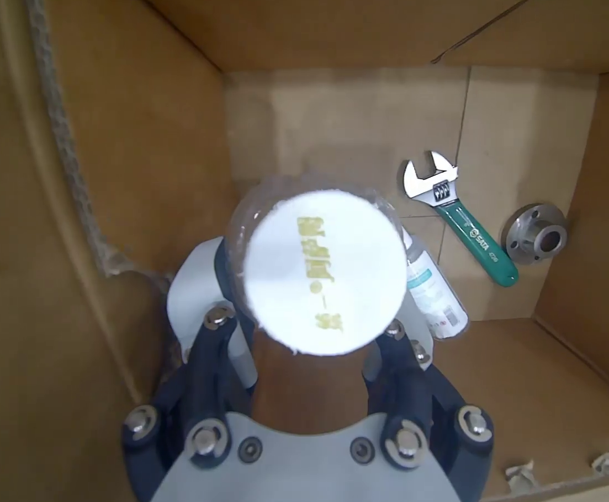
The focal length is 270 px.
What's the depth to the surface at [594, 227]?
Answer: 0.210 m.
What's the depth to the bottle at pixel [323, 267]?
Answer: 0.069 m.
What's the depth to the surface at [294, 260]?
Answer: 0.069 m.
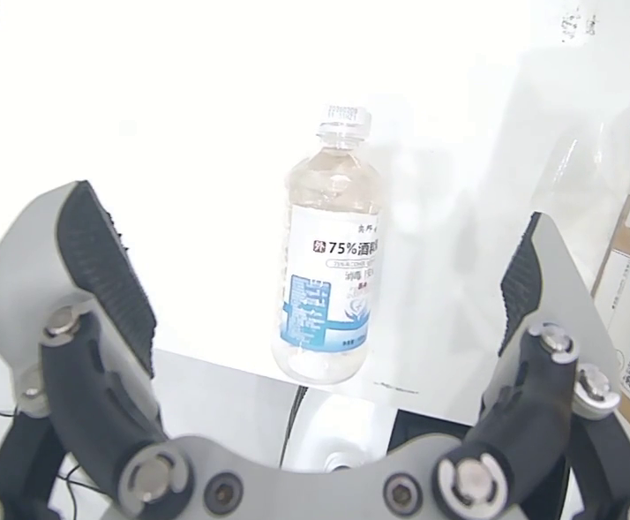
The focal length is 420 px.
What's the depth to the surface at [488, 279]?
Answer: 0.322 m.
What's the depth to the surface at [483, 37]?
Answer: 0.267 m.
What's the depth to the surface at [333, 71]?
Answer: 0.282 m.
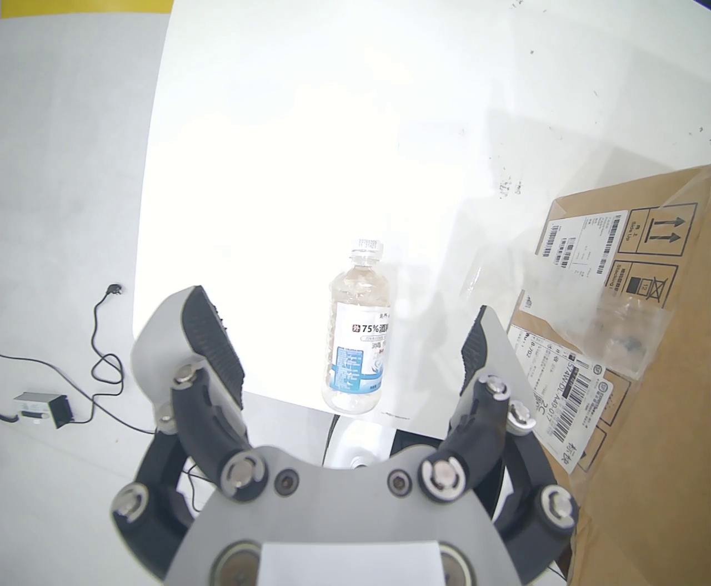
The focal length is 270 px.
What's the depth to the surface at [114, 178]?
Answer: 0.931 m.
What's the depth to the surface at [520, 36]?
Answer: 0.252 m.
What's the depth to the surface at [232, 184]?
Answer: 0.303 m.
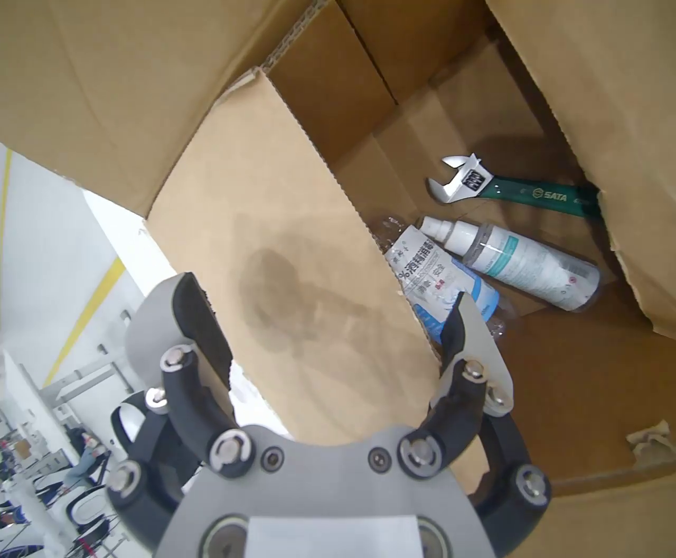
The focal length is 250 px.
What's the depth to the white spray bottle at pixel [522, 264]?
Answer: 0.186 m.
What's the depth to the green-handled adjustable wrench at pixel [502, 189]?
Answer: 0.206 m.
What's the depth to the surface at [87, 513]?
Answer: 1.154 m.
